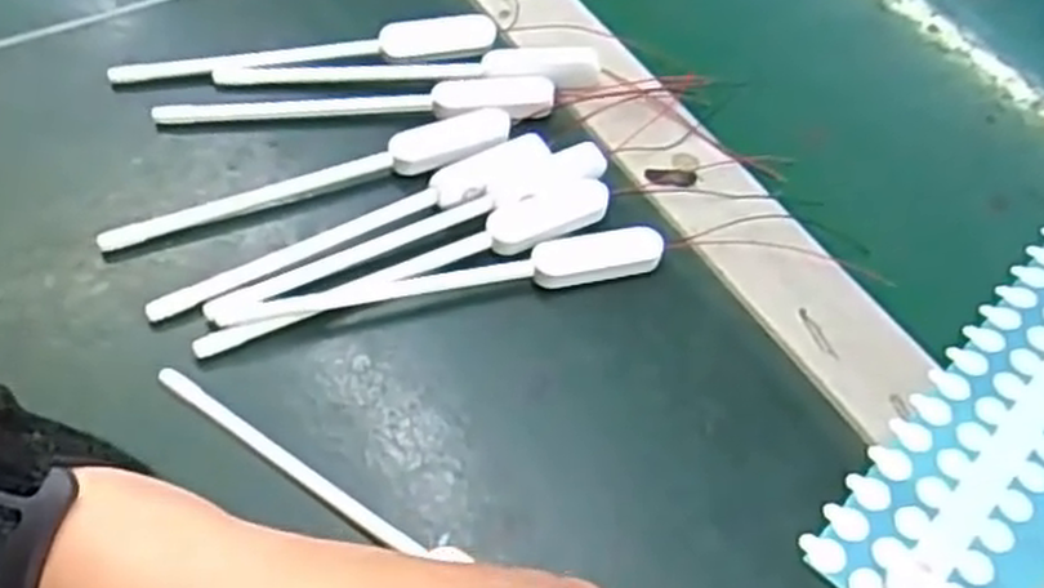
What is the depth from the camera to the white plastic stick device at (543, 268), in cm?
33.4
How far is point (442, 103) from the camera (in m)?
0.372
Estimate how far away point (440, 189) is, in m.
0.335
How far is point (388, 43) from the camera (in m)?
0.389
